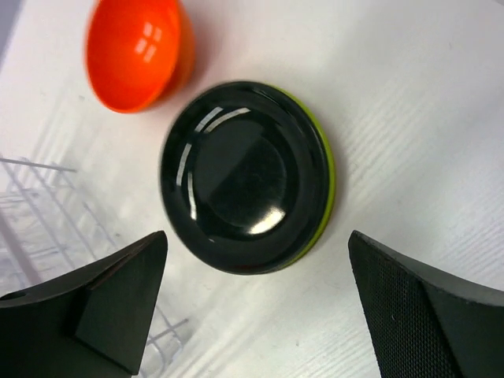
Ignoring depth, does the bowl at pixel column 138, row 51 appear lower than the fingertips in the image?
no
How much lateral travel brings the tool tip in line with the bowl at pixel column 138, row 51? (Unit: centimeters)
11.0 centimeters to the left
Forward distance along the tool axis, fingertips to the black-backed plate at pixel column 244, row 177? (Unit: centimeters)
8.8 centimeters
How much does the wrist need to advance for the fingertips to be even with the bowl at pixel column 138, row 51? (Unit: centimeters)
20.0 centimeters
